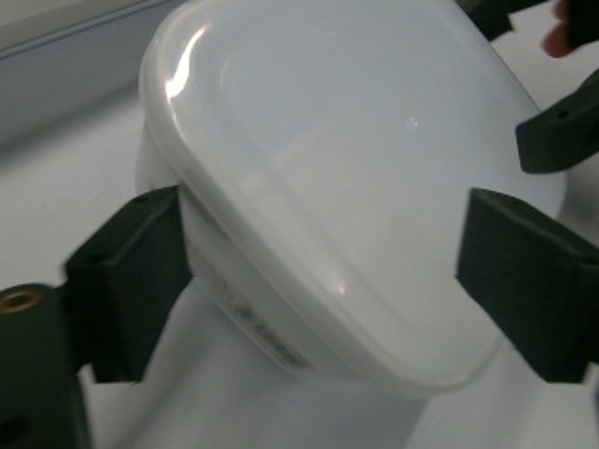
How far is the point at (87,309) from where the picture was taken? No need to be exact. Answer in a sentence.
It's about 7 centimetres away.

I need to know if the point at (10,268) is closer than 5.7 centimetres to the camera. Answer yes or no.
No.

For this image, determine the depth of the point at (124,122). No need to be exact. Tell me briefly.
Close to 17 centimetres.

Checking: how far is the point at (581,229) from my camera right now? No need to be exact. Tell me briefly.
About 24 centimetres from the camera.

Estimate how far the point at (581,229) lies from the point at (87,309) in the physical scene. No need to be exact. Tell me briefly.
~26 centimetres

